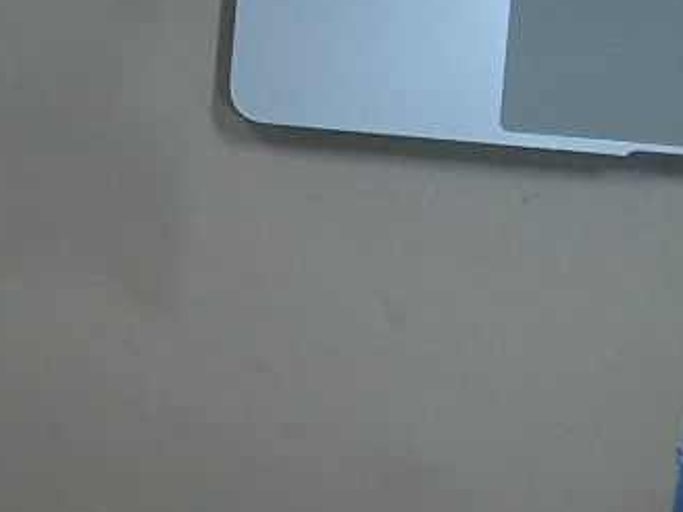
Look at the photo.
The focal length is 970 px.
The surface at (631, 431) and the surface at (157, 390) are 15.3 cm apart.
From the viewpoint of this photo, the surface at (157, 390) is 30.2 cm away.
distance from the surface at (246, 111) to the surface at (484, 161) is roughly 7.7 cm
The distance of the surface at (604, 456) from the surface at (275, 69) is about 16.3 cm.
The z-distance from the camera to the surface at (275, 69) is 30.0 cm.
